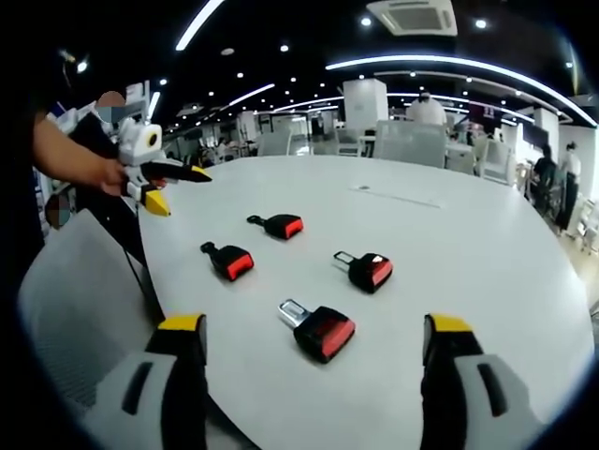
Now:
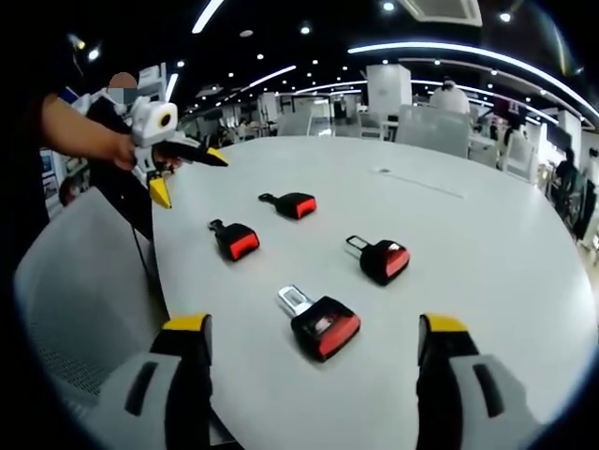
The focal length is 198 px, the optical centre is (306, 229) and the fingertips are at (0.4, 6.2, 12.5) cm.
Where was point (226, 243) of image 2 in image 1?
[222, 264]
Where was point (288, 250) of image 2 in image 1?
[281, 269]
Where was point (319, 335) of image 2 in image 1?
[320, 340]
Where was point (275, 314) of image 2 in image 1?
[276, 326]
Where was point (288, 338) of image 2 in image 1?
[291, 346]
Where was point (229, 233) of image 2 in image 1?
[224, 255]
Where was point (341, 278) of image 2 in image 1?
[331, 290]
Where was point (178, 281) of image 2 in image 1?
[177, 301]
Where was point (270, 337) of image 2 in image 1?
[272, 347]
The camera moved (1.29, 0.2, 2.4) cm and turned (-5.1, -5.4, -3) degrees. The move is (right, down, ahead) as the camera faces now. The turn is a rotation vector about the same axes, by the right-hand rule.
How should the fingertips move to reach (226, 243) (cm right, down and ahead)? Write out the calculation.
Same point in image 1: (222, 264)
Lens distortion: too large to triangulate
Estimated depth: about 26.0 cm
Right of the camera: about -11.2 cm
Down from the camera: about 1.9 cm
From the fingertips = (right, down, depth) - fingertips = (-11.2, 1.9, 26.0) - (0.4, 6.2, 12.5) = (-11.6, -4.3, 13.5) cm
Between the fingers? no
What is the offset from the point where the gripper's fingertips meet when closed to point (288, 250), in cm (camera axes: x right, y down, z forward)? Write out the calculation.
Same point in image 1: (281, 269)
Lens distortion: small
Corrected for the turn = (281, 269) rotated by (5.1, 5.4, 3) degrees = (298, 250)
Parallax in x = 298 - 288 = 10 px
Pixels from centre = 298 - 306 = -8 px
Depth = (focal length * move right - pixels from centre * move ahead) / parallax = (198 * 1.29 - (-8) * 2.4) / 10 = (255.42 - (-19.2)) / 10 = 274.62 / 10 = 27.5 cm
Right of the camera = (x - centre x) * depth / focal length = (288 - 306) * 27.5 / 198 = -2.5 cm
Down from the camera = (y - centre y) * depth / focal length = (250 - 229) * 27.5 / 198 = 2.9 cm
From the fingertips = (right, down, depth) - fingertips = (-2.5, 2.9, 27.5) - (0.4, 6.2, 12.5) = (-2.9, -3.3, 15.0) cm
Between the fingers? no
